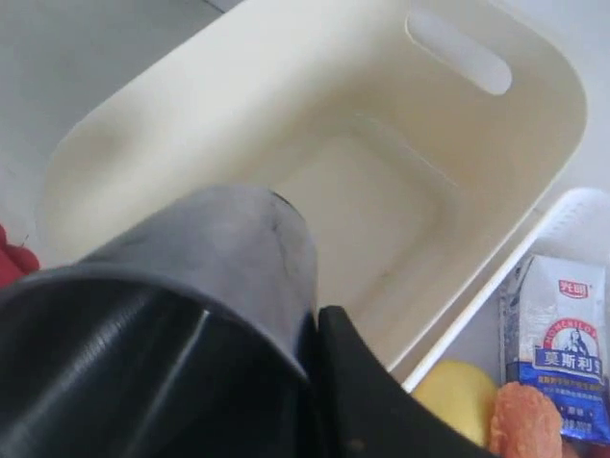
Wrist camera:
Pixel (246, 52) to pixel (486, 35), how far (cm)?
13.0 centimeters
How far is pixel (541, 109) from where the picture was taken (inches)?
9.8 inches
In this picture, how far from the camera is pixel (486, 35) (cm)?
25.0 centimeters
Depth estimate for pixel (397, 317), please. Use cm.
32.4 centimeters
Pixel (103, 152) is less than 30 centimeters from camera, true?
yes
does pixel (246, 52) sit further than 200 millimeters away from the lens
yes
